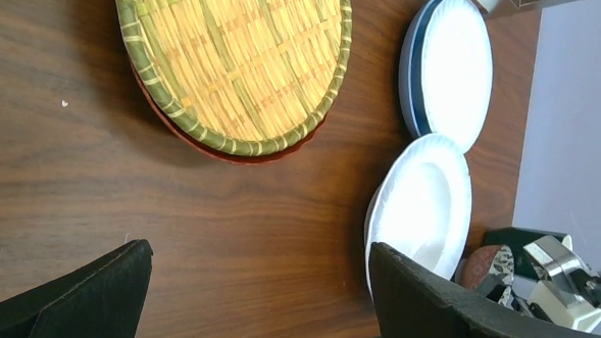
Q: Relative to the white plate at [420, 208], is the camera's pointing error a rightward one?
A: No.
Q: For someone facing the lens head-on, which arm, right or left, could reach the white plate at [420, 208] without crossing their body?
A: Left.
